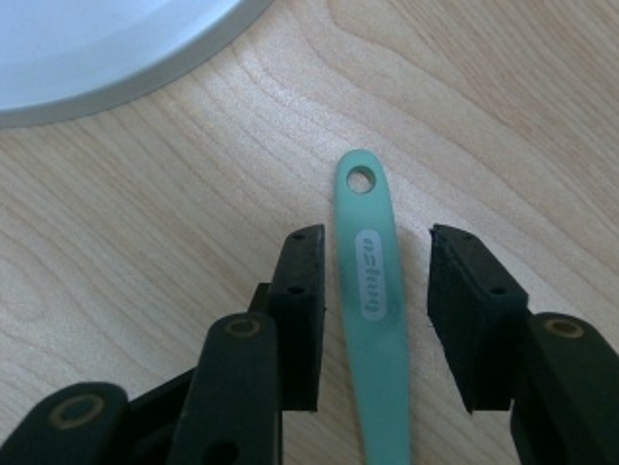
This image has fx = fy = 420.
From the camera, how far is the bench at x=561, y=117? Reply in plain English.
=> Along the camera's viewing axis, the bench at x=561, y=117 is 121 mm out.
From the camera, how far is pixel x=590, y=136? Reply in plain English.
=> Along the camera's viewing axis, pixel x=590, y=136 is 120 mm out.
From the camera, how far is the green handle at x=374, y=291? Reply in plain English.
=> Along the camera's viewing axis, the green handle at x=374, y=291 is 118 mm out.
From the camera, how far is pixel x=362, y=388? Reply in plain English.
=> Along the camera's viewing axis, pixel x=362, y=388 is 118 mm out.
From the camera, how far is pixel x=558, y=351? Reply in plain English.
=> Along the camera's viewing axis, pixel x=558, y=351 is 59 mm out.
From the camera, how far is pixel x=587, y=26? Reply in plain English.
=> Along the camera's viewing axis, pixel x=587, y=26 is 120 mm out.
